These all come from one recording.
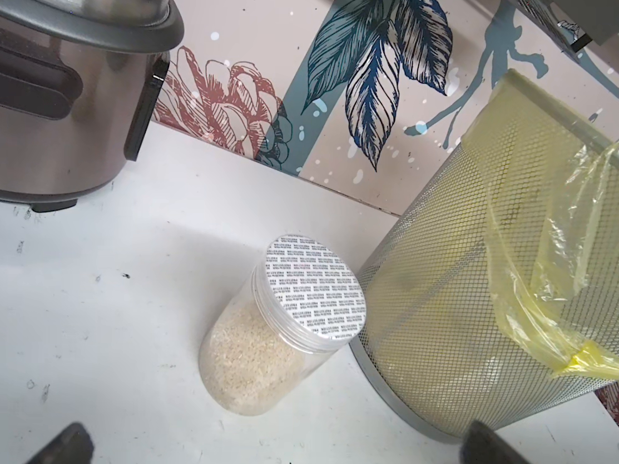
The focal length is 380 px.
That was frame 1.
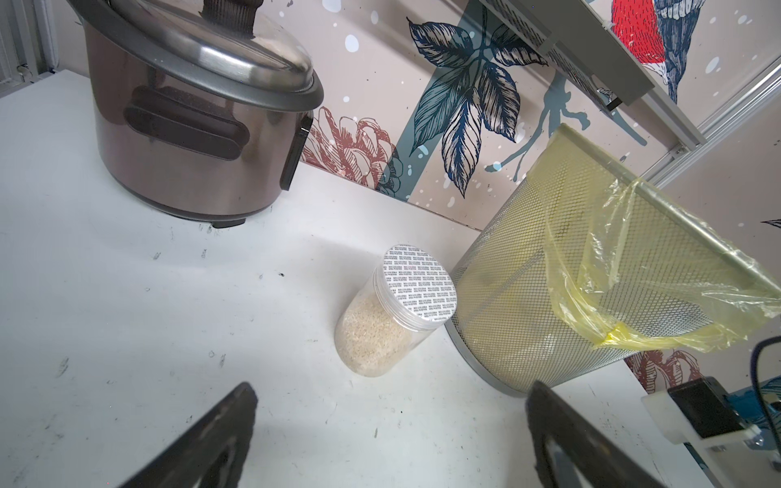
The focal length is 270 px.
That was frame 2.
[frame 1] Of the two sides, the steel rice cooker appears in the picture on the left.
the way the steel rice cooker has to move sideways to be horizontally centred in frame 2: right.
